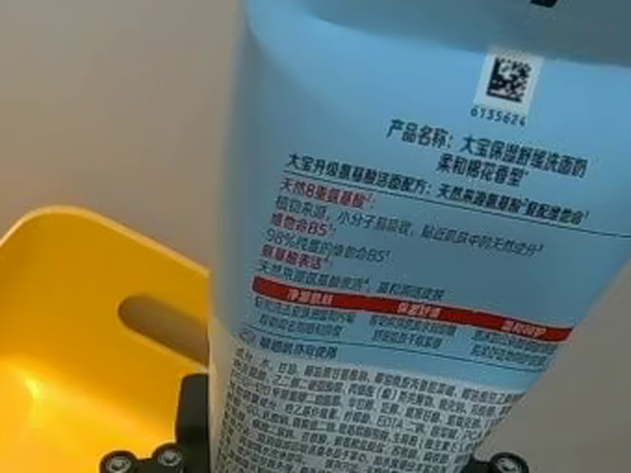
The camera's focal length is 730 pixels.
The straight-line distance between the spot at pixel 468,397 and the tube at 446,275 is 2.7cm.
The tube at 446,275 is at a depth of 11.0cm.
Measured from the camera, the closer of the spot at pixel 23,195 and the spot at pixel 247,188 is the spot at pixel 247,188.
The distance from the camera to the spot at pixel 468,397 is 12.4cm.
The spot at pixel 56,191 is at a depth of 34.8cm.
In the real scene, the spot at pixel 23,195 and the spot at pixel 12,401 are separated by 11.6cm, point to point.
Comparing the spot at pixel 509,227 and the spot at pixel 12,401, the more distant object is the spot at pixel 12,401.
